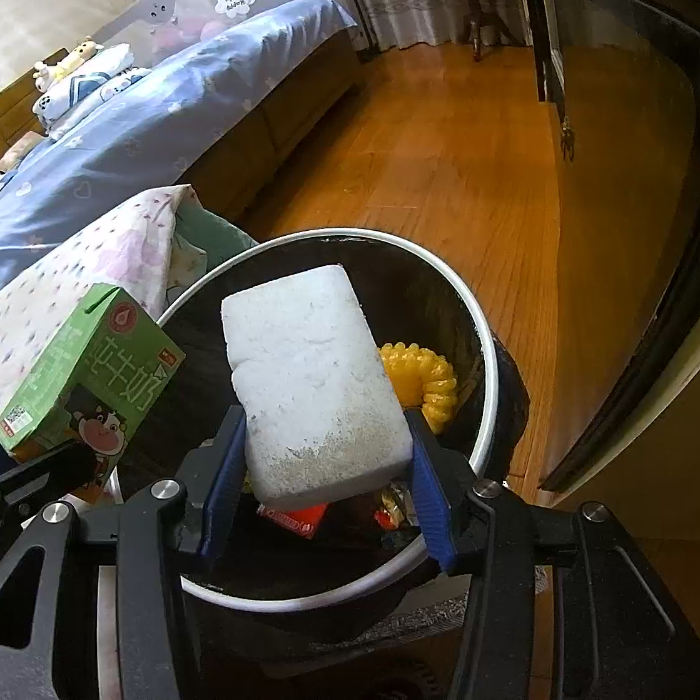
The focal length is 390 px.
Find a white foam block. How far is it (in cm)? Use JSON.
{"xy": [314, 381], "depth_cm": 11.6}
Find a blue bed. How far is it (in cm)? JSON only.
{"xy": [164, 136], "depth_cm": 75.9}
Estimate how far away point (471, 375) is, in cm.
15.7
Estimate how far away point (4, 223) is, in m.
0.527
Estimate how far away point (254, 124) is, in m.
1.025
